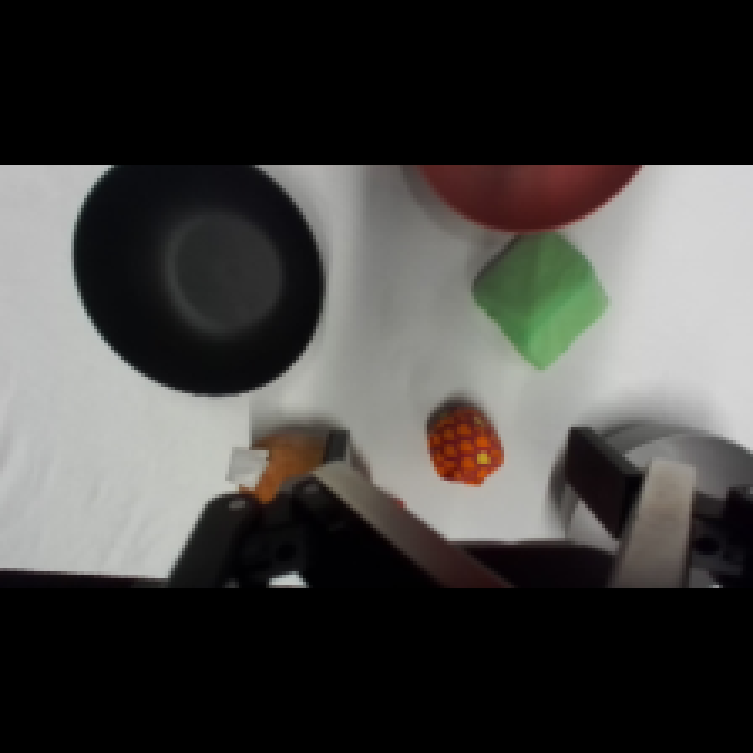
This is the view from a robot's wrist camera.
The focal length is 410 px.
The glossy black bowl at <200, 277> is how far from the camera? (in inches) ~13.7 in
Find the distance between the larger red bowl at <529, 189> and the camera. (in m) ~0.326 m
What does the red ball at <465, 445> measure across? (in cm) ~6.1 cm
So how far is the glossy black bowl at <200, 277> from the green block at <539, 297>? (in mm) ~282 mm
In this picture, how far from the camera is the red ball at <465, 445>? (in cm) ~34.7 cm
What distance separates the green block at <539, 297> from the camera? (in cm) ~31.8 cm
